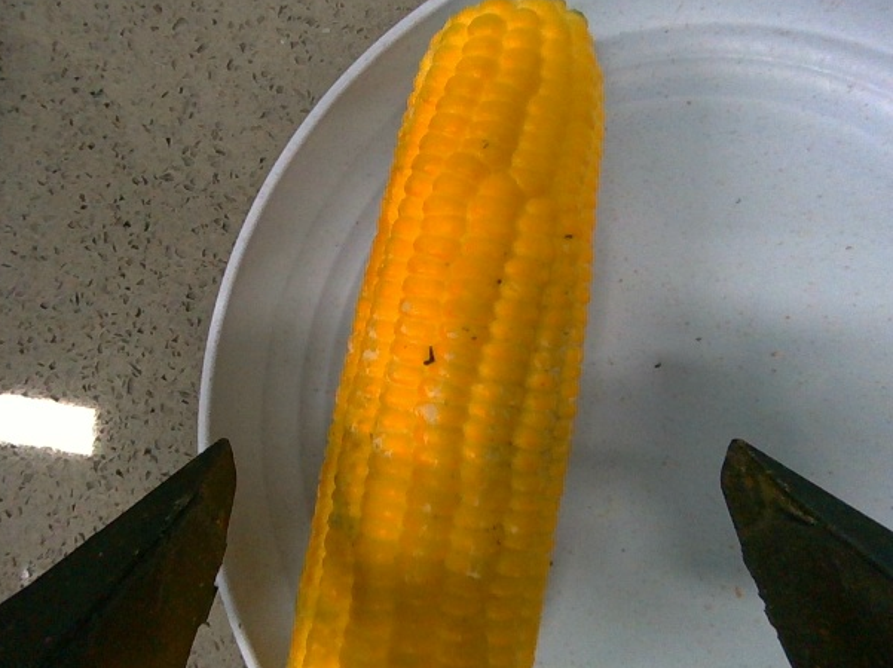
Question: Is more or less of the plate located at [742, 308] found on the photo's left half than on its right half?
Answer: Less.

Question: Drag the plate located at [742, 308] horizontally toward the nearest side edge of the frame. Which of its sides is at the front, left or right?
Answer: Right.

